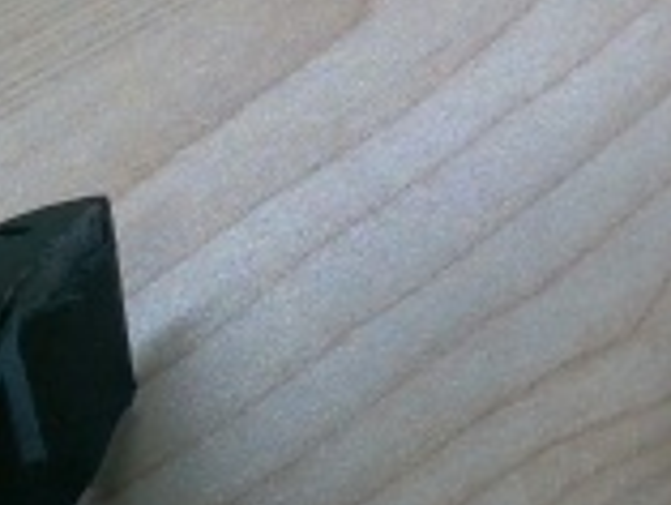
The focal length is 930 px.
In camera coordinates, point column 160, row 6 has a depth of 13 cm.
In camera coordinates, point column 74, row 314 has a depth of 8 cm.
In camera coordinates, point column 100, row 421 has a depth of 9 cm.
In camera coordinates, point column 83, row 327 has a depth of 8 cm.
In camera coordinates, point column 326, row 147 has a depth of 12 cm.
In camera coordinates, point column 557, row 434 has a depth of 10 cm.
